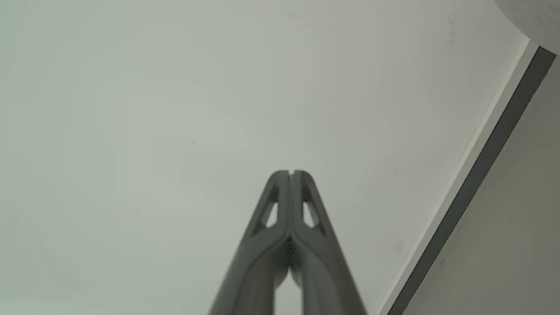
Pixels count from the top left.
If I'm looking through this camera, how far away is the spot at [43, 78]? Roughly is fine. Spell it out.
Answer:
six hundred twenty-two millimetres
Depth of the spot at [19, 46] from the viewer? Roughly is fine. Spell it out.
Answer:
five hundred ninety-five millimetres
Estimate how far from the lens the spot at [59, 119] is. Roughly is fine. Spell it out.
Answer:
six hundred sixty millimetres
